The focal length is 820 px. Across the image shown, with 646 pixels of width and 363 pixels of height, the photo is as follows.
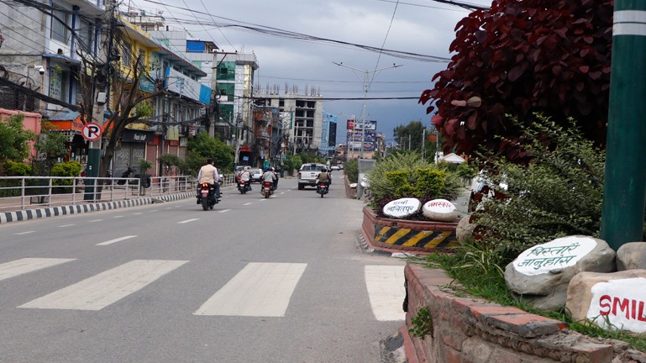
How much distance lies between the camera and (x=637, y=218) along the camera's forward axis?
4151 mm

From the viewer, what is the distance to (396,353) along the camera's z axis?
592 cm

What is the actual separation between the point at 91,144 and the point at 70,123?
12079 millimetres

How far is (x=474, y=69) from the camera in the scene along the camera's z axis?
5519mm

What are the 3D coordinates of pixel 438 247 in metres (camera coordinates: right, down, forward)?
(1.81, 1.04, 12.89)

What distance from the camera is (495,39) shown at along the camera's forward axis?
5.40m

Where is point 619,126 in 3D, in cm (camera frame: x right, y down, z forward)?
(147, -27, 411)

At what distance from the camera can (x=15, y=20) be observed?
40556 millimetres

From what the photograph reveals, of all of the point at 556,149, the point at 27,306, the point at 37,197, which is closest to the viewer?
the point at 556,149

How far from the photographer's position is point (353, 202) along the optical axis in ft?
133

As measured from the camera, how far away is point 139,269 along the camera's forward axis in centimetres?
1014

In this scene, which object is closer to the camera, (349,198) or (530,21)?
(530,21)

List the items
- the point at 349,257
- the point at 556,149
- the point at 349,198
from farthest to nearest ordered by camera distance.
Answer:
the point at 349,198 > the point at 349,257 > the point at 556,149

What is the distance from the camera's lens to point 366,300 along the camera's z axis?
27.6ft

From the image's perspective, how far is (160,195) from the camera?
39084 mm

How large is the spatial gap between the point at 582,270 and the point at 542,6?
2.27 metres

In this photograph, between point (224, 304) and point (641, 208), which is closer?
point (641, 208)

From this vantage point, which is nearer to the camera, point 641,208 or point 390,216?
point 641,208

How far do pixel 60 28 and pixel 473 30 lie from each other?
4002 centimetres

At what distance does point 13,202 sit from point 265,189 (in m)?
17.5

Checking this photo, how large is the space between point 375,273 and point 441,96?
5.13 metres

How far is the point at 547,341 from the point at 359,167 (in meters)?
54.2

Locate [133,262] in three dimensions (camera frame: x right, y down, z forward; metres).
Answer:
(-2.54, 1.08, 10.81)
